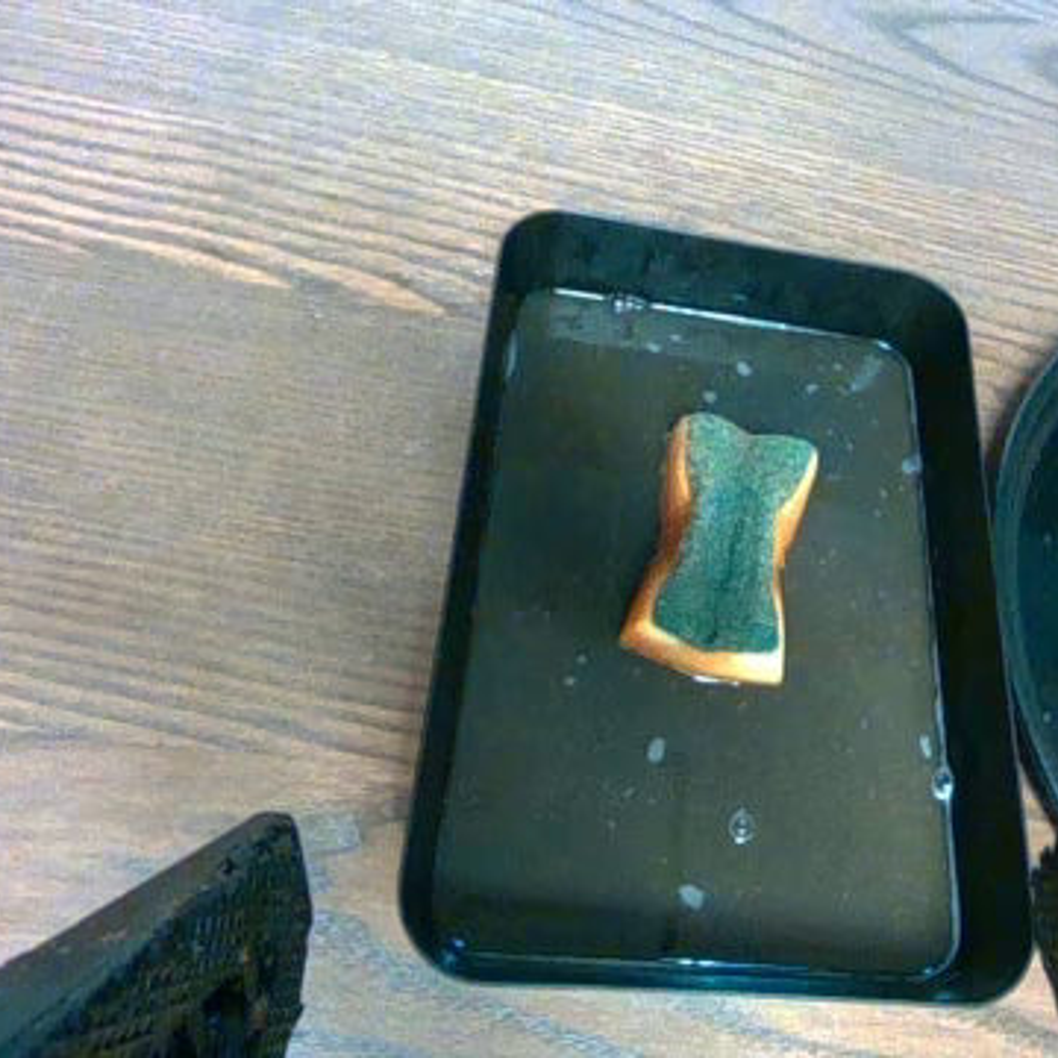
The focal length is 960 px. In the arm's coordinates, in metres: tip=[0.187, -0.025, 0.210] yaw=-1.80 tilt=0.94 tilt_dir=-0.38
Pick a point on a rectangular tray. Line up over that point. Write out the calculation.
Rectangular tray: pixel (683, 836)
Spot straight below the gripper: (517, 962)
Gap right in the image ≈ 0.050 m
Gap up in the image ≈ 0.039 m
Image right, in the arm's axes = (cos(yaw), sin(yaw)) = (cos(-1.80), sin(-1.80)) = (-0.227, -0.974)
Image up, in the arm's axes = (-sin(yaw), cos(yaw)) = (0.974, -0.227)
Move = gap right * image right + gap up * image up = 0.050 * (-0.227, -0.974) + 0.039 * (0.974, -0.227) = (0.027, -0.058) m
New position = tip + move = (0.187, -0.025) + (0.027, -0.058) = (0.214, -0.083) m
Distance to move = sqrt(0.027^2 + (-0.058)^2) = 0.064 m
Lined up before moving (within 0.02 m)? 0.064 >= 0.02, so no
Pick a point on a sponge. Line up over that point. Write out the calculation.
Sponge: pixel (703, 627)
Spot straight below the gripper: (517, 962)
Gap right in the image ≈ 0.051 m
Gap up in the image ≈ 0.102 m
Image right, in the arm's axes = (cos(yaw), sin(yaw)) = (cos(-1.80), sin(-1.80)) = (-0.227, -0.974)
Image up, in the arm's axes = (-sin(yaw), cos(yaw)) = (0.974, -0.227)
Move = gap right * image right + gap up * image up = 0.051 * (-0.227, -0.974) + 0.102 * (0.974, -0.227) = (0.088, -0.073) m
New position = tip + move = (0.187, -0.025) + (0.088, -0.073) = (0.275, -0.098) m
Distance to move = sqrt(0.088^2 + (-0.073)^2) = 0.114 m
Lined up before moving (within 0.02 m)? 0.114 >= 0.02, so no
